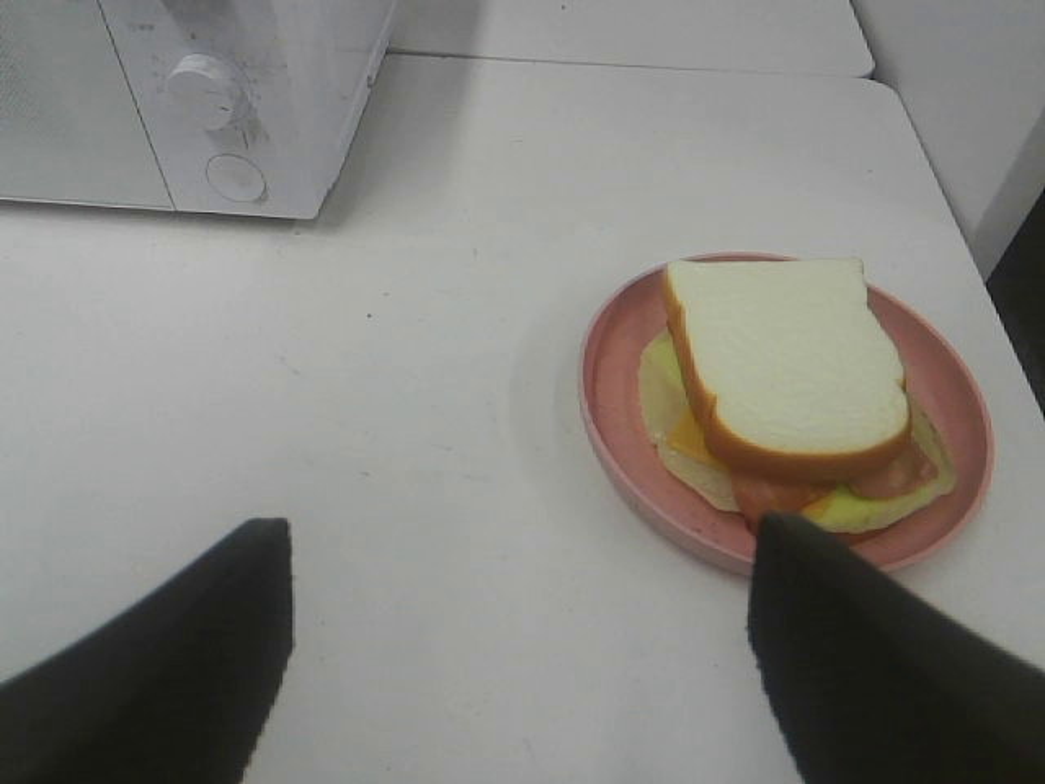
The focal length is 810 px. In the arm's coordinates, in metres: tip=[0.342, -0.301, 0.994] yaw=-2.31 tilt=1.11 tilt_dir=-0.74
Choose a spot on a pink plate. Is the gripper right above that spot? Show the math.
Pink plate: at (613, 441)
Spot straight below the gripper: below the picture
Offset right in the picture: about 0.058 m
Offset up in the picture: about 0.198 m
Picture right, in the arm's axes = (cos(yaw), sin(yaw)) = (cos(-2.31), sin(-2.31)) = (-0.674, -0.739)
Picture up, in the arm's axes = (-sin(yaw), cos(yaw)) = (0.739, -0.674)
Move = offset right * picture right + offset up * picture up = 0.058 * (-0.674, -0.739) + 0.198 * (0.739, -0.674) = (0.107, -0.176) m
New position = tip + move = (0.342, -0.301) + (0.107, -0.176) = (0.449, -0.477) m
Distance to move = sqrt(0.107^2 + (-0.176)^2) = 0.206 m
Lined up (within 0.02 m)? 0.206 >= 0.02, so no
